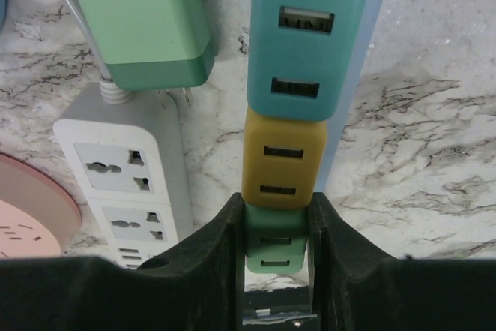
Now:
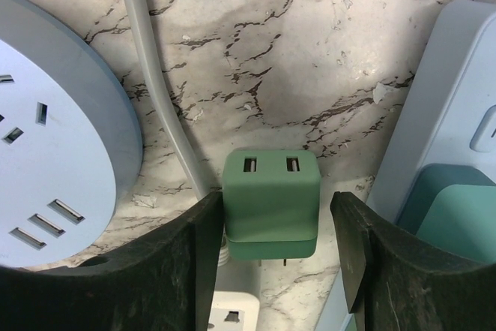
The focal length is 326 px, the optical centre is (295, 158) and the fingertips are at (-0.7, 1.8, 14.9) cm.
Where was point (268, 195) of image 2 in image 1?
out of view
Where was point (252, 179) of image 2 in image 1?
out of view
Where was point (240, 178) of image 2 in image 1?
out of view
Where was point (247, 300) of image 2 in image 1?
[143, 137]
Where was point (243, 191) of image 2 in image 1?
out of view
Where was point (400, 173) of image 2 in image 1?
out of view
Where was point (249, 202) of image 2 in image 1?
[105, 3]
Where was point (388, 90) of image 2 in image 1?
out of view
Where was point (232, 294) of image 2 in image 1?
[124, 128]
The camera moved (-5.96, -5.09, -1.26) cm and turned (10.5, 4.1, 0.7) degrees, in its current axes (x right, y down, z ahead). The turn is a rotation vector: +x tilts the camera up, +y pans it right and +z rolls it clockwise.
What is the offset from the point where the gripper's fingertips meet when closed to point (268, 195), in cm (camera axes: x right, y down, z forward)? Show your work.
Match in image 1: out of view, so can't triangulate
Depth by eye ~ 13.2 cm
Right of the camera = (x - centre x) * depth / focal length = (268 - 295) * 13.2 / 326 = -1.1 cm
Down from the camera = (y - centre y) * depth / focal length = (195 - 158) * 13.2 / 326 = 1.5 cm
Offset = (right, down, depth) - fingertips = (-1.1, 1.5, 13.2) - (-0.7, 1.8, 14.9) = (-0.4, -0.3, -1.7) cm
Would the fingertips close on that exact spot? maybe
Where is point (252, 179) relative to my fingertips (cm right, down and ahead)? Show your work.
Match in image 1: out of view, so can't triangulate
Depth by eye ~ 13.1 cm
Right of the camera = (x - centre x) * depth / focal length = (252 - 295) * 13.1 / 326 = -1.7 cm
Down from the camera = (y - centre y) * depth / focal length = (179 - 158) * 13.1 / 326 = 0.8 cm
Offset = (right, down, depth) - fingertips = (-1.7, 0.8, 13.1) - (-0.7, 1.8, 14.9) = (-1.0, -1.0, -1.8) cm
Would the fingertips close on that exact spot? no
